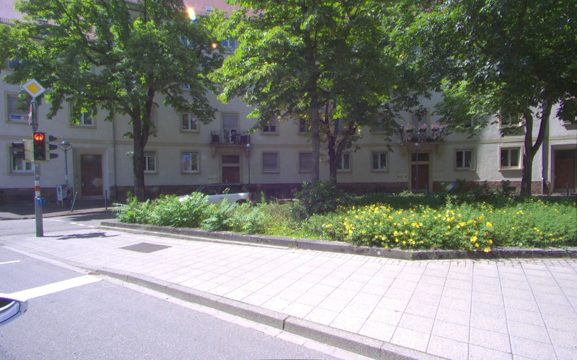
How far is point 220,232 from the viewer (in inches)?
290

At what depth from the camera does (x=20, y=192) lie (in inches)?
709

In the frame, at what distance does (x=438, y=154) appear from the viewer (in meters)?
23.3

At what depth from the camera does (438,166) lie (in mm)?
23353

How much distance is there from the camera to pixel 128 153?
17588 mm

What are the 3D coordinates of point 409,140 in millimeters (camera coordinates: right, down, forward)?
(9409, -3354, 22989)

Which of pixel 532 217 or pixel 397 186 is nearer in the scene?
pixel 532 217

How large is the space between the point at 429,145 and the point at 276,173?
39.9 ft

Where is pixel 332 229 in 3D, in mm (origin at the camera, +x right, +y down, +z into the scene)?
(883, 843, 5937)

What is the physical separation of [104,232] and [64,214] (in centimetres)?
786

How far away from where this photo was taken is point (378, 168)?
79.9ft

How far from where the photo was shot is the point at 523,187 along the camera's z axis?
1881cm

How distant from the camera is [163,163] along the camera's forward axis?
21.8 meters

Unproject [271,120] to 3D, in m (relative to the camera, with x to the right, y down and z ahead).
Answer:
(-0.56, -1.96, 9.27)

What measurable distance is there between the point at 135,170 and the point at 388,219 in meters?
16.8

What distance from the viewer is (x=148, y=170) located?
70.9 ft

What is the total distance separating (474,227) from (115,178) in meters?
21.4

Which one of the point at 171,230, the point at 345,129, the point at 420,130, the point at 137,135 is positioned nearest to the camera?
the point at 171,230

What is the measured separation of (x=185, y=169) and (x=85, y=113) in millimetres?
7346

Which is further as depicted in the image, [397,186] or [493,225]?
[397,186]

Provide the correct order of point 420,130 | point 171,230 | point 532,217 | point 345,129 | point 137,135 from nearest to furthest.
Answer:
1. point 532,217
2. point 171,230
3. point 137,135
4. point 345,129
5. point 420,130

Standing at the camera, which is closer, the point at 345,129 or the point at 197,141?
the point at 345,129

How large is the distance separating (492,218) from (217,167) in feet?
65.9
